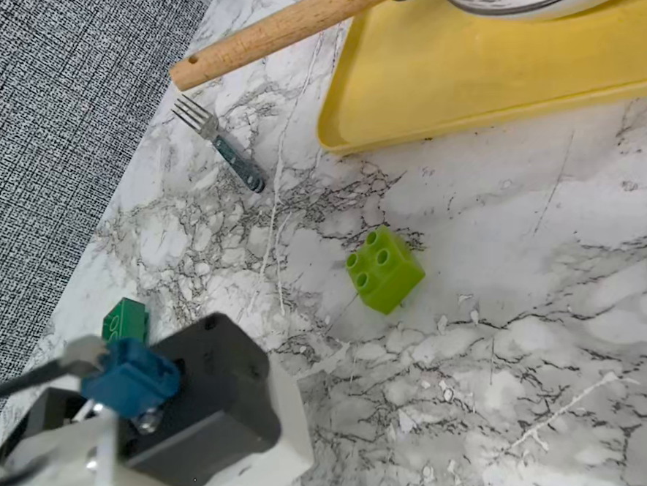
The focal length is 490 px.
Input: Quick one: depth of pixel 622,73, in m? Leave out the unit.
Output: 0.213
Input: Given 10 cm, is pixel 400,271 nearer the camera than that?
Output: No.
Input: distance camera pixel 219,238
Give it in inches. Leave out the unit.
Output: 18.2
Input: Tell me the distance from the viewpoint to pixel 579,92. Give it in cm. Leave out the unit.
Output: 22.4
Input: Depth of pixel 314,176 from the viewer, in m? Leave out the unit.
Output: 0.387
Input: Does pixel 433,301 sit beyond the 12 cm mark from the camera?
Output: Yes.
